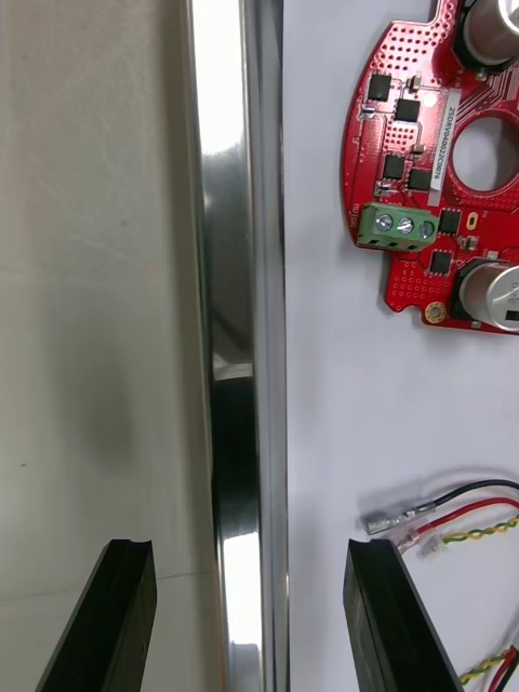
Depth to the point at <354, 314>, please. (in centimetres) 12.4
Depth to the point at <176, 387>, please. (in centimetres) 12.1
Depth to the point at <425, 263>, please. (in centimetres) 12.0
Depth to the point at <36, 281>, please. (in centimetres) 10.8
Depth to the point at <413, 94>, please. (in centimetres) 11.0
